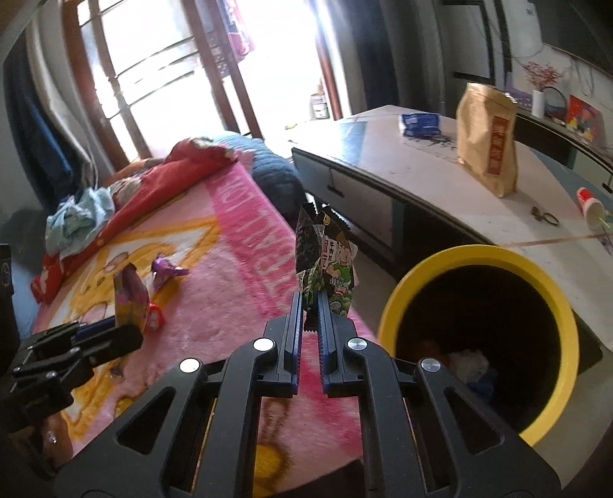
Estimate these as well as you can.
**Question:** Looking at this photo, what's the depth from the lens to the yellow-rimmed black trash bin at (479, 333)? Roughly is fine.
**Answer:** 31 centimeters

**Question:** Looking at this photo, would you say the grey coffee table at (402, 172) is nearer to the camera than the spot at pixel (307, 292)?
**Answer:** No

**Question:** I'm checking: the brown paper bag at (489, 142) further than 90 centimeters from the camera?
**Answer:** No

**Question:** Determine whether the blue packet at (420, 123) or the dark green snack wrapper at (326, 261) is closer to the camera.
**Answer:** The dark green snack wrapper

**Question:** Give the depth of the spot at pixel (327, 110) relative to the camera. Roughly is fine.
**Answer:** 255 centimeters

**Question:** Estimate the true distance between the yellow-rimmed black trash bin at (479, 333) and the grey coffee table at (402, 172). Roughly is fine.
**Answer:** 44 centimeters

